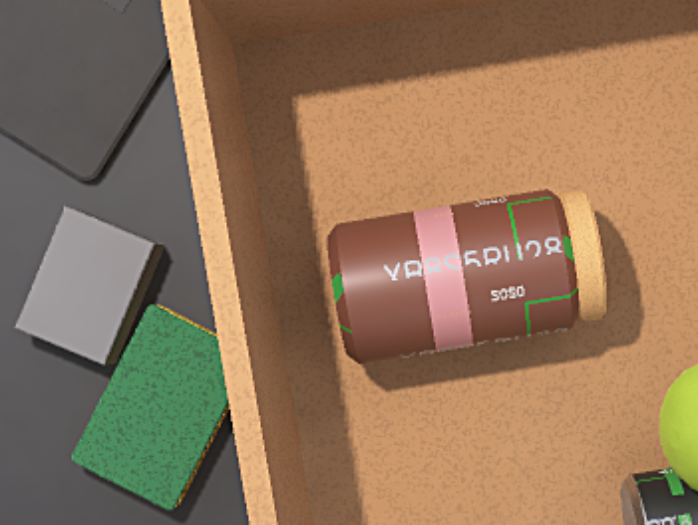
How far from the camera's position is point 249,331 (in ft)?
2.27

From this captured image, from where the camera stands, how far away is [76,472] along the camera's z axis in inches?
33.26

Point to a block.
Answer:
(90,287)

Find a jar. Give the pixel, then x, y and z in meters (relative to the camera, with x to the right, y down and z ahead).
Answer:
[466,275], at (0.061, 0.007, 0.757)

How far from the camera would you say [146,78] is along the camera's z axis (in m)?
0.84

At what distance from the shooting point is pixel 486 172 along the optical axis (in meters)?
0.83

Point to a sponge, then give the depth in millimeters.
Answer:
[158,410], 819 millimeters

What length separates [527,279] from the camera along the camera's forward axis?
756 mm

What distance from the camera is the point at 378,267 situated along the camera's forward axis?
2.495ft

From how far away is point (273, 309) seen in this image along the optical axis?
81.8cm
